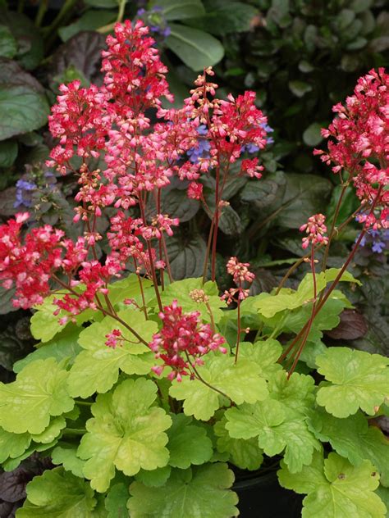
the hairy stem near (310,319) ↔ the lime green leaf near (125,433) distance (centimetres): 17.1
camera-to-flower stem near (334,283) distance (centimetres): 78.3
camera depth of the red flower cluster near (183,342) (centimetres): 67.5
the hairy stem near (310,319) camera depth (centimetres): 80.3
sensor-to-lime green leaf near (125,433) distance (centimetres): 78.4
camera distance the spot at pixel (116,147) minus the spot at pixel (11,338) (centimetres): -34.5
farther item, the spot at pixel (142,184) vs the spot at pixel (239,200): spot at pixel (239,200)
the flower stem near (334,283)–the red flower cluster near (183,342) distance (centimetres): 16.2
